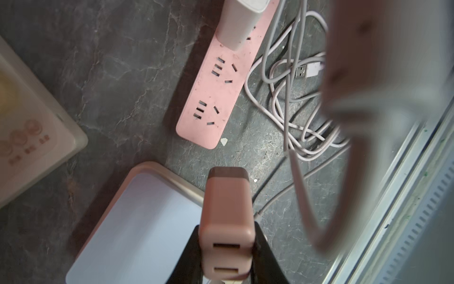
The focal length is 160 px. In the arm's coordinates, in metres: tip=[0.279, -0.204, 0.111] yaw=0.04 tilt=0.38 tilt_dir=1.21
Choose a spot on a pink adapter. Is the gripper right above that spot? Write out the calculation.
Pink adapter: pixel (227, 216)
Going straight down, the gripper lands at: (225, 231)
Gap right in the picture ≈ -0.002 m
Gap up in the picture ≈ 0.020 m
Picture right, in the arm's axes = (cos(yaw), sin(yaw)) = (cos(0.04), sin(0.04)) = (0.999, 0.040)
Picture up, in the arm's axes = (-sin(yaw), cos(yaw)) = (-0.040, 0.999)
Move = gap right × picture right + gap up × picture up = -0.002 × (0.999, 0.040) + 0.020 × (-0.040, 0.999) = (-0.003, 0.020) m
New position = tip + move = (0.279, -0.204) + (-0.003, 0.020) = (0.276, -0.184) m
Length of the move = √((-0.003)² + 0.020²) = 0.02022 m
Lined up (within 0.02 m)? 0.02022 ≥ 0.02, so no
